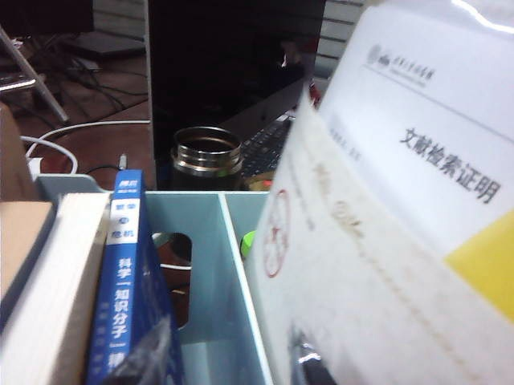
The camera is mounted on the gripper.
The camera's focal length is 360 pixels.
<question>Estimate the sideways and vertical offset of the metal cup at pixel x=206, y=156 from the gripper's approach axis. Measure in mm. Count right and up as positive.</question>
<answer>-54, -74</answer>
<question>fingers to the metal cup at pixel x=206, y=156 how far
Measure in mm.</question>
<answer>305</answer>
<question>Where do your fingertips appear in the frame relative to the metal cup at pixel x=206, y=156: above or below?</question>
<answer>below</answer>
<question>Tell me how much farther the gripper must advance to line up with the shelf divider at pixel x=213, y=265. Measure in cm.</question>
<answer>16.3</answer>
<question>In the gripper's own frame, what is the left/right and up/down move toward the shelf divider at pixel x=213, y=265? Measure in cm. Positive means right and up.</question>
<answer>-3.3, -11.4</answer>
